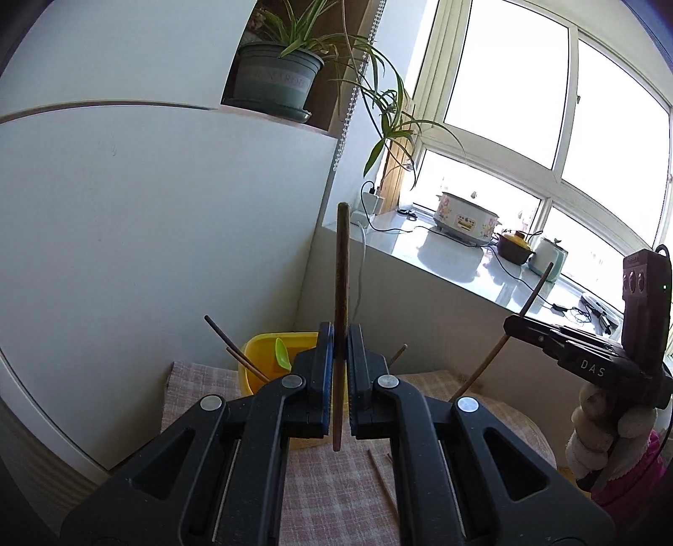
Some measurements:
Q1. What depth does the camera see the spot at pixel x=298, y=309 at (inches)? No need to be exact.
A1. 27 in.

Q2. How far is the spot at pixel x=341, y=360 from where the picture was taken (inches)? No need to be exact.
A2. 4 in.

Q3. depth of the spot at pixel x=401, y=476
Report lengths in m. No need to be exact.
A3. 0.05 m.

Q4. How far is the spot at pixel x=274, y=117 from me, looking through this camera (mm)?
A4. 330 mm.

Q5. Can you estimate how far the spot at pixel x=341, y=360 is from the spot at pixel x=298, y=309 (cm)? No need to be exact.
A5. 58 cm.

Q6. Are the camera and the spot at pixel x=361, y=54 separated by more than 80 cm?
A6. Nope.

